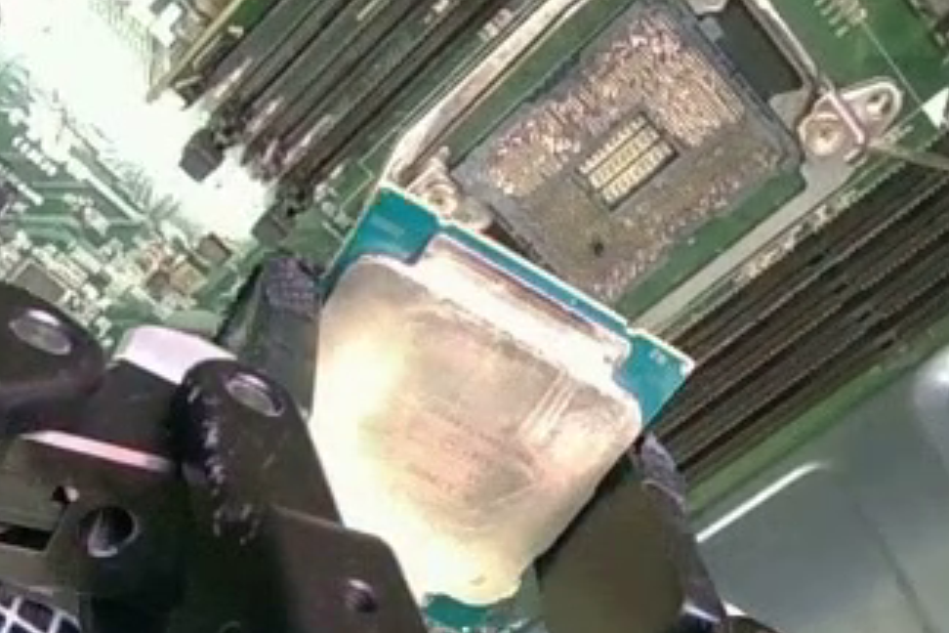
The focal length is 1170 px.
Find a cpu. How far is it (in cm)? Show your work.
Pixel: (455, 443)
Edges: (320, 332), (588, 501)
Apparent size = √((588 - 320)² + (501 - 332)²) = 317 px
True size ≈ 4.1 cm
Distance from the camera = focal length × true size / apparent size = 1170 × 4.1 / 317 = 15.1 cm
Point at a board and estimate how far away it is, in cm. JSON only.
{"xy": [103, 48], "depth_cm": 24.6}
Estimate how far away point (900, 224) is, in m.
0.260
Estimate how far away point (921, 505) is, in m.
0.259
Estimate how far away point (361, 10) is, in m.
0.237
